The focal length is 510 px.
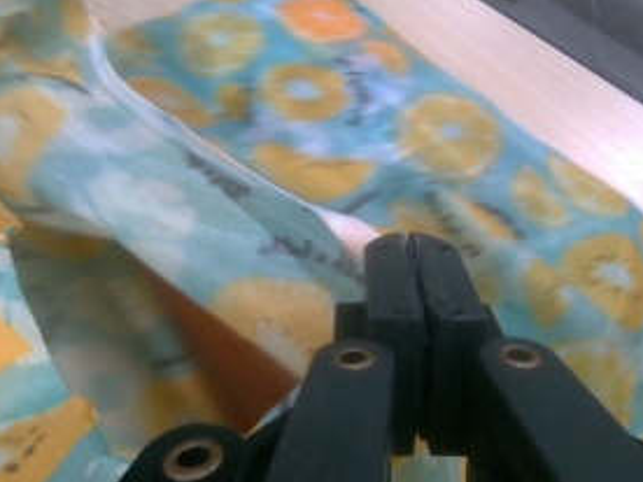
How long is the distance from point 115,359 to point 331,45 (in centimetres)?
19.6

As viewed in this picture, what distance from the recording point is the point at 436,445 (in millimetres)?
78

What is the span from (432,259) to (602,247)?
0.161 m

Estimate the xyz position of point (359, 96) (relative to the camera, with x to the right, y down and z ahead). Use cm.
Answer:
(2.1, -7.6, 26.6)

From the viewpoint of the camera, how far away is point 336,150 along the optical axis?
25.2cm

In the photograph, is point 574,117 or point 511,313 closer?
point 511,313

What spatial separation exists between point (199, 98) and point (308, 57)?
0.209 feet

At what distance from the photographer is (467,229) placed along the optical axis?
0.227m

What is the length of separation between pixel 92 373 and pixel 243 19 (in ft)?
0.676

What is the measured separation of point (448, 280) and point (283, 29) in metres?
0.245

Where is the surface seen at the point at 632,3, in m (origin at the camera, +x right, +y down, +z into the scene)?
(1.156, -0.885, 1.788)

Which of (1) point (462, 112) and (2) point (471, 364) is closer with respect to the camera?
(2) point (471, 364)

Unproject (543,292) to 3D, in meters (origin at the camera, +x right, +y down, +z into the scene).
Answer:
(0.094, 0.022, 0.207)

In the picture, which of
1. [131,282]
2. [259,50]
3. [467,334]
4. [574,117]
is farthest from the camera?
[574,117]

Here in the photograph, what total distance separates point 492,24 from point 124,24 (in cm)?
28.7

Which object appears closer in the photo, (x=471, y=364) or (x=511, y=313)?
(x=471, y=364)

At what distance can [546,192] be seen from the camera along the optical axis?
0.236 meters

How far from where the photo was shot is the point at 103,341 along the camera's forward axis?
0.229 m

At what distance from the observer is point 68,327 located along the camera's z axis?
9.06 inches

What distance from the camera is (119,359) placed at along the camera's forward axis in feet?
0.738

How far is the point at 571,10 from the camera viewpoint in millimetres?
1733

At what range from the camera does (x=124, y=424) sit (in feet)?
0.689

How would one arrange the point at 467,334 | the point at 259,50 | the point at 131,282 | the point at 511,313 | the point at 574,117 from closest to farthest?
the point at 467,334 < the point at 511,313 < the point at 131,282 < the point at 259,50 < the point at 574,117
